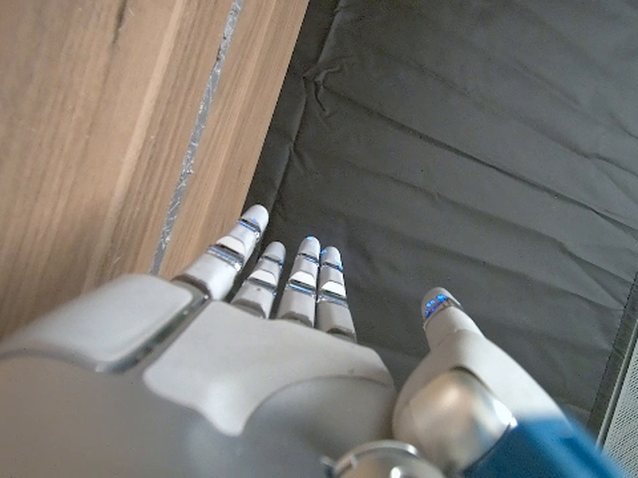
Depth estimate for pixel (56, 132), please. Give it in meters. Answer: 0.150 metres
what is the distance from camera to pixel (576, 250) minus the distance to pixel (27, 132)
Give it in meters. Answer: 0.426 metres
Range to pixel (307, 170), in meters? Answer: 0.544 metres
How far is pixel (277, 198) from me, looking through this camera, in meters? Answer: 0.543 metres
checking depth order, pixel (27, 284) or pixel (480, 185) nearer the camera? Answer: Pixel (27, 284)
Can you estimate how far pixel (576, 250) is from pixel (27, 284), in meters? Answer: 0.779 metres
